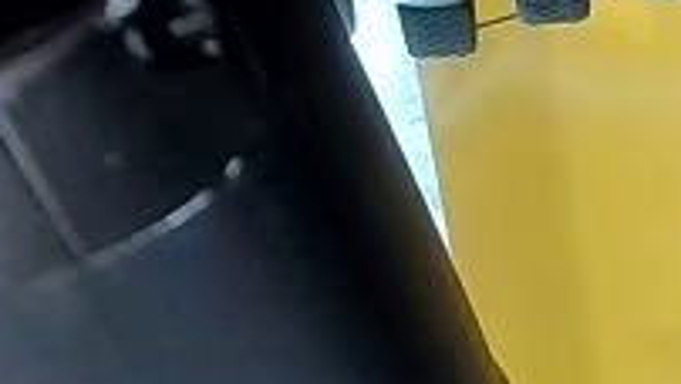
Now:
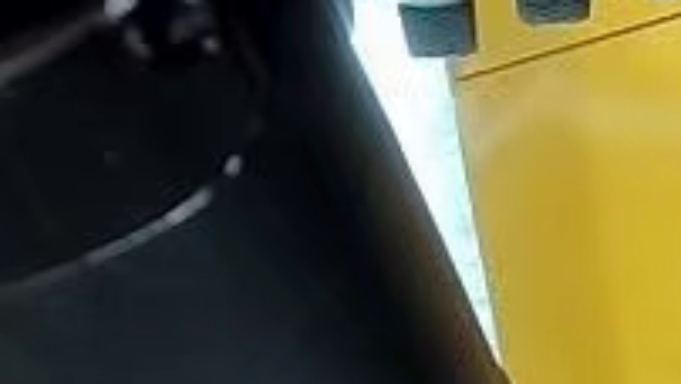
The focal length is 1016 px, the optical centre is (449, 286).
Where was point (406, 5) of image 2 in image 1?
on the gripper
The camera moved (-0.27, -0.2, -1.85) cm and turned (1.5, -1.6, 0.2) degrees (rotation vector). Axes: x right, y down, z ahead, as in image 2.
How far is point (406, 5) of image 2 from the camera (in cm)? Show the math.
Match in image 1: it moves with the camera, so can't triangulate
Depth: about 13.7 cm
